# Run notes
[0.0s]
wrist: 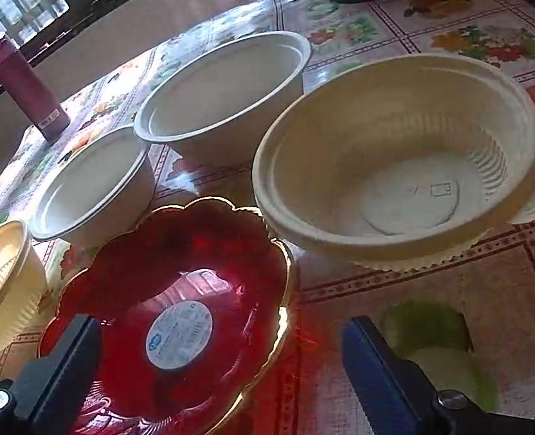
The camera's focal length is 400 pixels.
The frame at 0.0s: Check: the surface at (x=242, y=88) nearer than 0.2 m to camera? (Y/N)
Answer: N
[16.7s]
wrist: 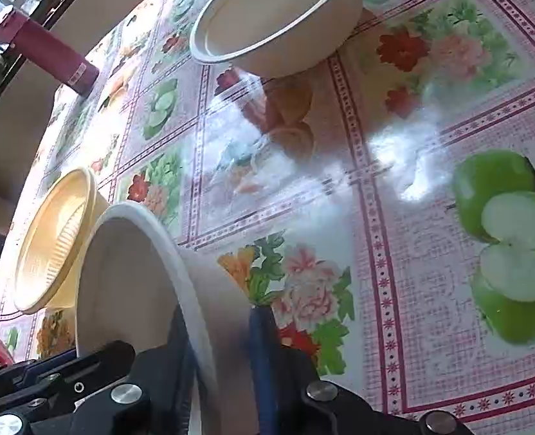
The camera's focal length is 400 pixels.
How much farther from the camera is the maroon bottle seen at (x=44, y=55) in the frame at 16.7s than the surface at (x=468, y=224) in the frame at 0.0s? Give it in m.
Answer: 0.449 m
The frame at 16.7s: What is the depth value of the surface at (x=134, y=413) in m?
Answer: approx. 0.069 m
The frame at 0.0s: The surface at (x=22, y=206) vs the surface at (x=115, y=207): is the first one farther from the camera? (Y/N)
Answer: Y
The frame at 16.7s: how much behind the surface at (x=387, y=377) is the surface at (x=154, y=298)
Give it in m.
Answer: approx. 0.036 m
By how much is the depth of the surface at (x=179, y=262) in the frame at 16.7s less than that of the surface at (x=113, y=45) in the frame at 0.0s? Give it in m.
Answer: 1.160 m
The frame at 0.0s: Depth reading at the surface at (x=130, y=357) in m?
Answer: approx. 0.211 m
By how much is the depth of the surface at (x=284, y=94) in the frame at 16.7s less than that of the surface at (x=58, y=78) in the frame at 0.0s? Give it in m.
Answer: 1.050 m
